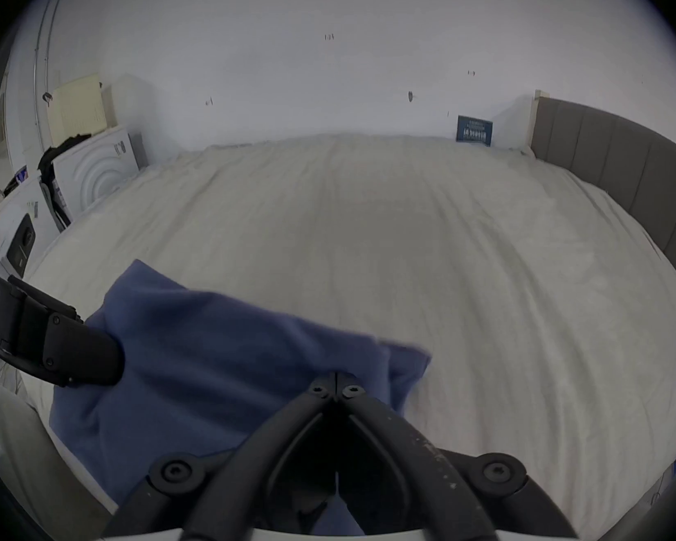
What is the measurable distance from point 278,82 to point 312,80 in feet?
0.52

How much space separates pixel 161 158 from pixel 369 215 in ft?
5.15

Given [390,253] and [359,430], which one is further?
[390,253]

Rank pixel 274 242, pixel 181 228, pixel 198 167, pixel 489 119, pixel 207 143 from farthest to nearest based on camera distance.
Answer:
pixel 207 143 → pixel 489 119 → pixel 198 167 → pixel 181 228 → pixel 274 242

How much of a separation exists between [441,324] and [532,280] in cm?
13.4

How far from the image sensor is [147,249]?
28.1 cm

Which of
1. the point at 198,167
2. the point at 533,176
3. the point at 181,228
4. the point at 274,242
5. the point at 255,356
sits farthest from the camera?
the point at 198,167

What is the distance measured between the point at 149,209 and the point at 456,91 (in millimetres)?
1187

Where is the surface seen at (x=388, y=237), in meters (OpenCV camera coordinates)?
(0.058, -0.038, 0.262)

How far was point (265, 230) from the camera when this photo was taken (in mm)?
287

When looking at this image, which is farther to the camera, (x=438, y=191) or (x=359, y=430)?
(x=438, y=191)

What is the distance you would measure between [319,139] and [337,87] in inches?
12.16

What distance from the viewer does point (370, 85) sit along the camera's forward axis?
0.79 meters

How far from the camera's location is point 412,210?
1.000 ft

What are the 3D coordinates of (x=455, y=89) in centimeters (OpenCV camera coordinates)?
(50.9, -79.1, 72.3)

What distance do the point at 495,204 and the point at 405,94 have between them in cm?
80.6

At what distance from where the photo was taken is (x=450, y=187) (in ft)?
1.18

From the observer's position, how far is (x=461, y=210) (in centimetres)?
30.1

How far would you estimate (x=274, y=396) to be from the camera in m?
0.13

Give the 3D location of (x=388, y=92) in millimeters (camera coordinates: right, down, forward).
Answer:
(216, -767, 798)

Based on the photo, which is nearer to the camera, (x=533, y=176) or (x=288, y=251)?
(x=288, y=251)

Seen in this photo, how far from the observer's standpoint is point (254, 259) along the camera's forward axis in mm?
248

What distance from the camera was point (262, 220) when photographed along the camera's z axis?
0.31 meters
